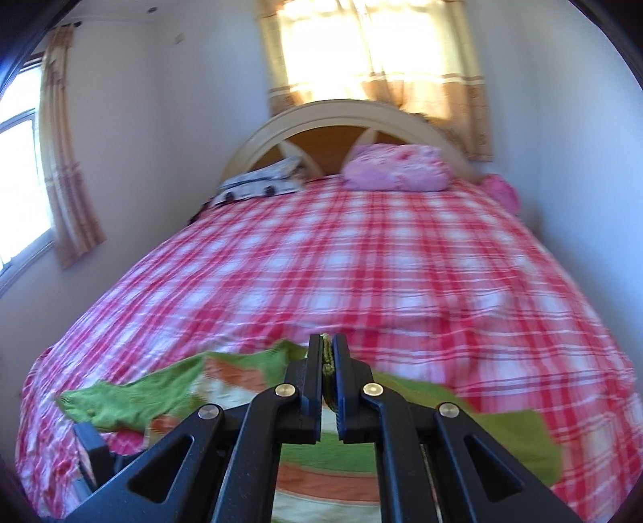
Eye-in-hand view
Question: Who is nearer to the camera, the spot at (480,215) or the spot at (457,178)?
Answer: The spot at (480,215).

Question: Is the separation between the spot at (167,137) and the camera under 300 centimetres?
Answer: Yes.

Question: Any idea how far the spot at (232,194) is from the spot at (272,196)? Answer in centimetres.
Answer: 29 centimetres.

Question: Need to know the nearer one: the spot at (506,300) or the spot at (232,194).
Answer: The spot at (506,300).

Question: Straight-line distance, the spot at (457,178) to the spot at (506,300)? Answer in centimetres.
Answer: 126 centimetres.

